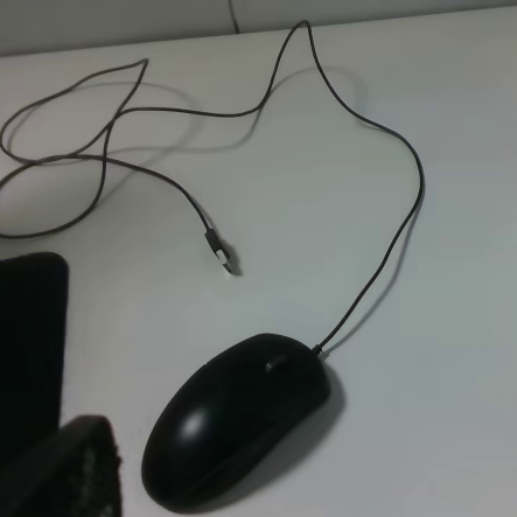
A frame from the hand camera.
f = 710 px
Q: How much approach distance remains between the fingertips and the black mouse?
A: 215 mm
Q: Identify whether the small plug is left or right of the gripper in the image.
A: left
Q: Robot, how far forward along the gripper's pointing direction is the small plug from your fingertips?
A: 345 mm
Q: am i left of the black mouse
Answer yes or no.
A: no
